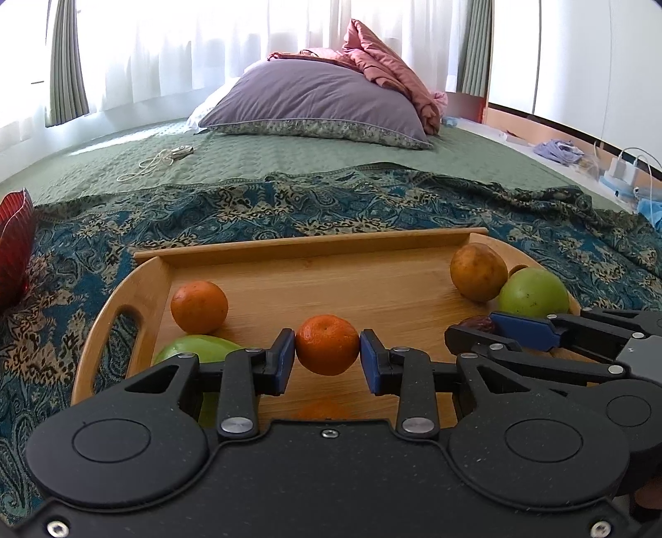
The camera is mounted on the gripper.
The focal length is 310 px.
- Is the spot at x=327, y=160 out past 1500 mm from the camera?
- no
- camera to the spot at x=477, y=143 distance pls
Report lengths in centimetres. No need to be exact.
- 88 cm
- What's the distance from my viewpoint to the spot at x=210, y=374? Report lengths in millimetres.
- 92 mm
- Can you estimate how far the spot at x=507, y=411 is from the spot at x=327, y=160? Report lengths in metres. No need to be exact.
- 0.59 m
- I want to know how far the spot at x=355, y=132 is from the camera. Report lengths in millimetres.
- 761 mm
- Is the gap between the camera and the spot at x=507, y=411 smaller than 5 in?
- yes
